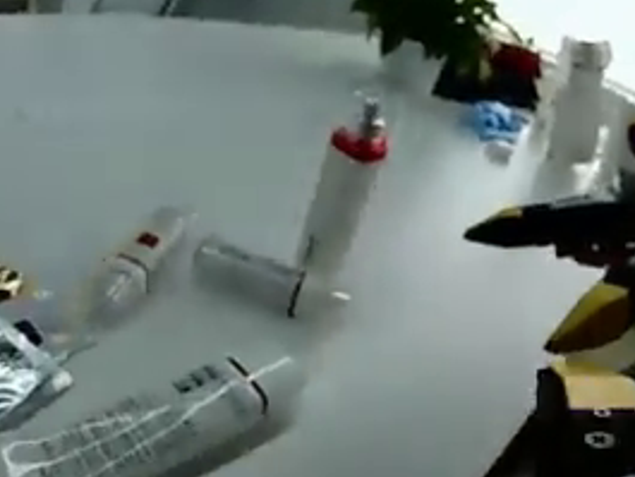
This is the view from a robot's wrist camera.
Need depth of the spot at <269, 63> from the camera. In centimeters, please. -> Around 104.6 cm.
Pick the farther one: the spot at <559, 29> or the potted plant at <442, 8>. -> The spot at <559, 29> lies farther out.
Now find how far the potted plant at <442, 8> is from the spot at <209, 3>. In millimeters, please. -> ~2674 mm
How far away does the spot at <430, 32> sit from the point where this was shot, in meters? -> 1.014 m from the camera.
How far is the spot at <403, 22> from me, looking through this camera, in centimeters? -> Close to 101.9 cm.
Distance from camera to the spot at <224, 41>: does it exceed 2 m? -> nope
